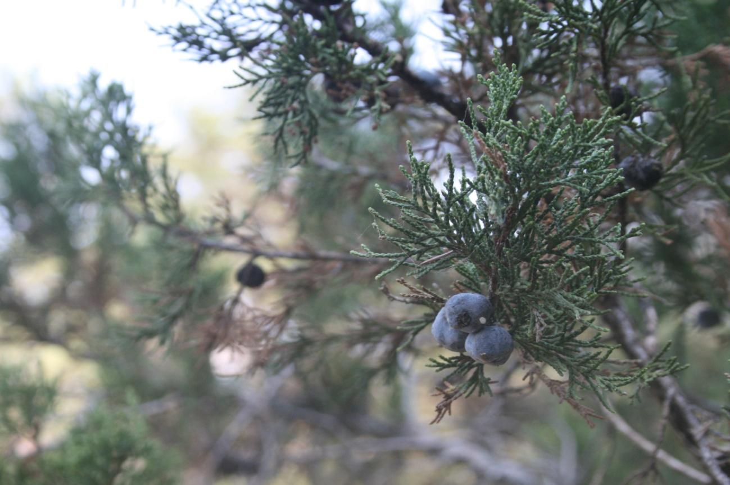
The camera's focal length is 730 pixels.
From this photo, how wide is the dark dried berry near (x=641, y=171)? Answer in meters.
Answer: 0.009 meters
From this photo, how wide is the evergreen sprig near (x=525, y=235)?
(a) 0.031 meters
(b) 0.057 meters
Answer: b
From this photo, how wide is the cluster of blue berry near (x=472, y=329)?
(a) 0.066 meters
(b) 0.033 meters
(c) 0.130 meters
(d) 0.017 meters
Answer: d
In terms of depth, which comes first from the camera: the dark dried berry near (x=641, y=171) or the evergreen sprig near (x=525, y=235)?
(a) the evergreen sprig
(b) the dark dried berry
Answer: a
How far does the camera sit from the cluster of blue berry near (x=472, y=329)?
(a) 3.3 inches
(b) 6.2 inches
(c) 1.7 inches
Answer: b
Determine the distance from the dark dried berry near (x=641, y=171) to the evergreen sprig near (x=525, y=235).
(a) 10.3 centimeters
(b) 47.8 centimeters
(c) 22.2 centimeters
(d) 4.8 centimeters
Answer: d
